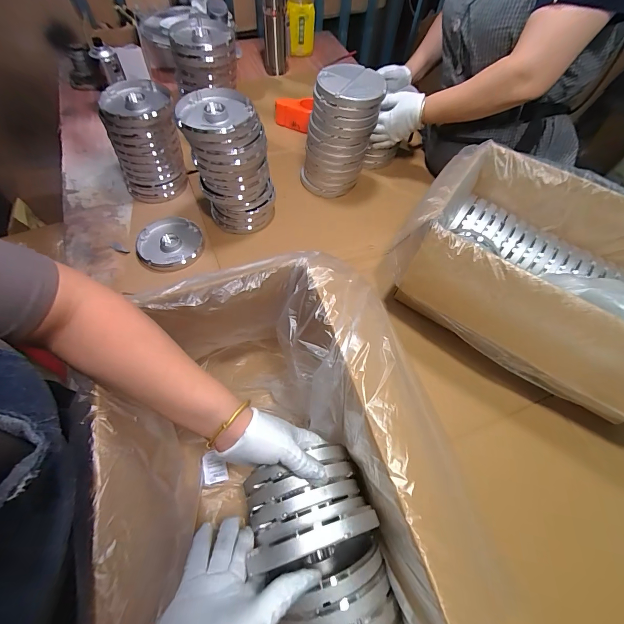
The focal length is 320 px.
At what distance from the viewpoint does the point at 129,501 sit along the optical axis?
30.3 cm

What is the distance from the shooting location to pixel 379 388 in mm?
335

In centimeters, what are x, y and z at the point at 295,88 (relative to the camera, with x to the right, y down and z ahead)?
(-5.2, -68.7, 98.7)

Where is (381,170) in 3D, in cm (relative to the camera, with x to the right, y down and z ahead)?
(17.9, -36.6, 82.8)

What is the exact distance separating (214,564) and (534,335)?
485mm

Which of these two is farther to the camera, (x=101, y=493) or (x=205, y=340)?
(x=205, y=340)

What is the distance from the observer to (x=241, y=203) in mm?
648

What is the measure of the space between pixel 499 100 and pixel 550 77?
0.255 feet

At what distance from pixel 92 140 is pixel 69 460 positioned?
847 millimetres

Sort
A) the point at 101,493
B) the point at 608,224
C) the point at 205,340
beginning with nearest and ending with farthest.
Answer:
the point at 101,493 → the point at 205,340 → the point at 608,224

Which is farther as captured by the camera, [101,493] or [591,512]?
[591,512]

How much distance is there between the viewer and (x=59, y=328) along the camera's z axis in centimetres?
28.2

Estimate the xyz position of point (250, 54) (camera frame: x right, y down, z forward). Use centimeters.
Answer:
(-21.0, -87.6, 109.1)

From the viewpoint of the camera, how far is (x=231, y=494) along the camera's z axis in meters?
0.469

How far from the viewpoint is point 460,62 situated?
0.649m

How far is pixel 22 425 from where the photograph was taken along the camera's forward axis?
181 mm

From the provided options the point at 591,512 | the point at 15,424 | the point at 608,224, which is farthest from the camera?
the point at 608,224

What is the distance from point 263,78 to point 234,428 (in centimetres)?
111.2

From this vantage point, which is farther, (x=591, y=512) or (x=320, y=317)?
(x=591, y=512)

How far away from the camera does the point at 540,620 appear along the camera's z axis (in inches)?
16.49

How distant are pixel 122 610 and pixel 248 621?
103 mm

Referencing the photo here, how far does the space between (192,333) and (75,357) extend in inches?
5.20

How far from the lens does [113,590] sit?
26.2 cm
